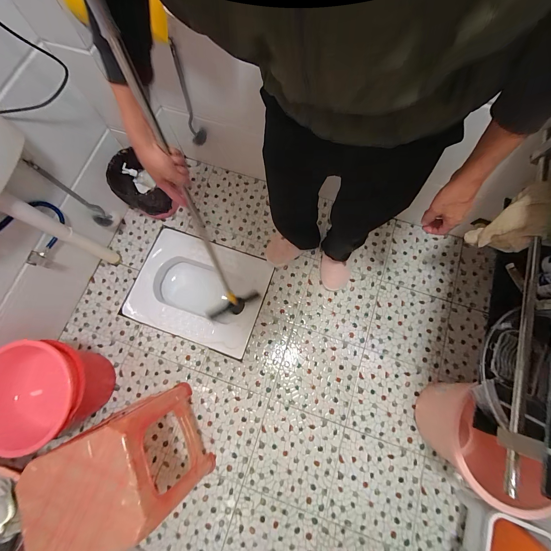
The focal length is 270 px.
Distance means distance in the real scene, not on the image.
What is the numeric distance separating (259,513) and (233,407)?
34.9 centimetres

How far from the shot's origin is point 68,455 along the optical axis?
60.3 centimetres

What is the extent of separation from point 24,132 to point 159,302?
69.8cm

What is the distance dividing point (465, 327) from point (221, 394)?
3.298 feet

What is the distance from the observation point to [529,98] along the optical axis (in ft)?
1.049

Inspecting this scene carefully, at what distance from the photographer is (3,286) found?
0.866 meters

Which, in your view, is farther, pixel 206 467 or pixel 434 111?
pixel 206 467

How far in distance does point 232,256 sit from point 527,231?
3.158 feet

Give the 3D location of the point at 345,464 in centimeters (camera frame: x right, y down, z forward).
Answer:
(25.2, 68.2, 96.5)

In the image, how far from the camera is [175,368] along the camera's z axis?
1.061 meters

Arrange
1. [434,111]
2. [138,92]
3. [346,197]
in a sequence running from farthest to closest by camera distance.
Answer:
[346,197], [138,92], [434,111]

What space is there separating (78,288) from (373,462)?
1360 millimetres

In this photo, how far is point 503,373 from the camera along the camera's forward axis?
587 millimetres

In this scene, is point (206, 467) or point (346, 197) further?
point (206, 467)

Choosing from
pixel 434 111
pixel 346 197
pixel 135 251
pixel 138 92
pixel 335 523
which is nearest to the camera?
pixel 434 111

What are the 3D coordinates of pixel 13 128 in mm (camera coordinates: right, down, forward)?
(-683, -382, 697)

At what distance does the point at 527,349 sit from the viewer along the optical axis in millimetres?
519

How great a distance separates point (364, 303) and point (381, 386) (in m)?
0.327

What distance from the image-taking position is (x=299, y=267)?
1164mm

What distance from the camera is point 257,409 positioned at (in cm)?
102.0

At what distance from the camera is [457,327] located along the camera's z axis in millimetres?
1079

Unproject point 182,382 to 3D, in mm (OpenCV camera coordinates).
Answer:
(-362, 419, 1042)

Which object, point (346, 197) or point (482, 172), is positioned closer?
point (482, 172)
